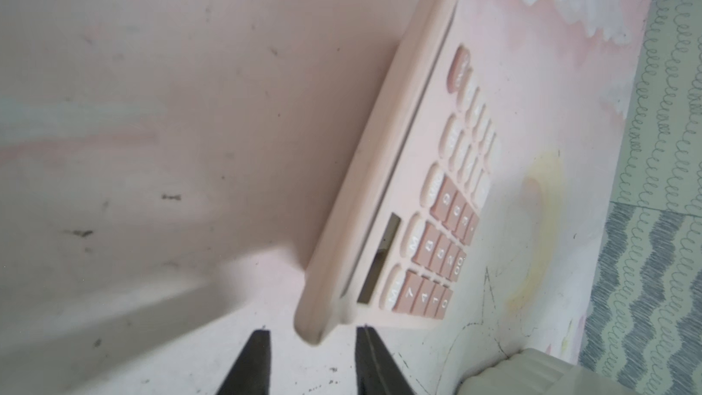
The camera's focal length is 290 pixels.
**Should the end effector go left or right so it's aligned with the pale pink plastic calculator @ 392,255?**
Right

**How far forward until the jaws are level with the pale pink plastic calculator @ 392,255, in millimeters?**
22 mm

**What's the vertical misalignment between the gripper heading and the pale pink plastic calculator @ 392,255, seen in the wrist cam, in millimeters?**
Up 17 mm

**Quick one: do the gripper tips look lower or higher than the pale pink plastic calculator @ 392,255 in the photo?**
Lower

